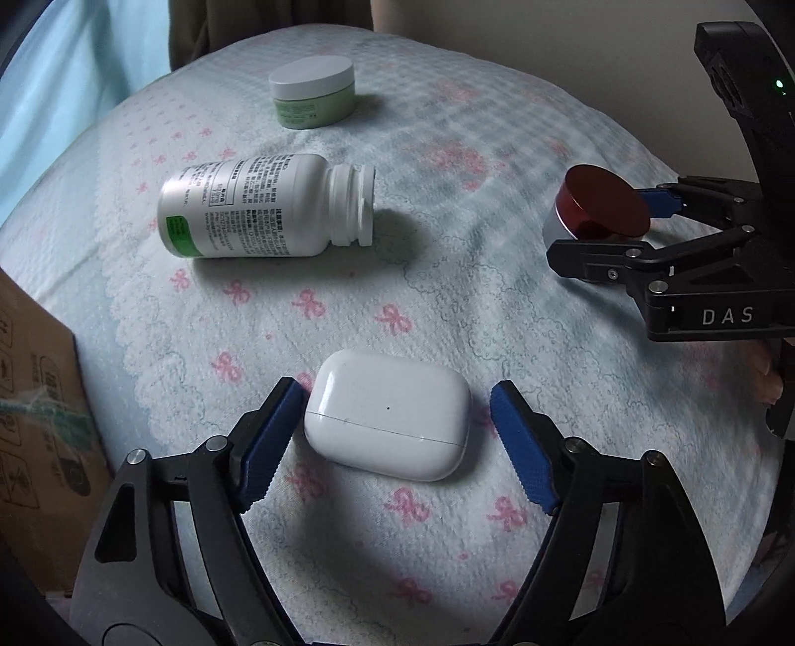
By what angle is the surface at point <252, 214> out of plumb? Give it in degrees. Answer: 34
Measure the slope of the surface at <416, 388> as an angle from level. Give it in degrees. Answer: 4
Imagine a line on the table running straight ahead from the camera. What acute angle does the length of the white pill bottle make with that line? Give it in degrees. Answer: 84
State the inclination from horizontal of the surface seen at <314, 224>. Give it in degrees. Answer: 68
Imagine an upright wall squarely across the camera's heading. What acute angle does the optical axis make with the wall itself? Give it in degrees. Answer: 23
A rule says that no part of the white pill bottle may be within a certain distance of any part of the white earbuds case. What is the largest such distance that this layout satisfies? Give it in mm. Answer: 46
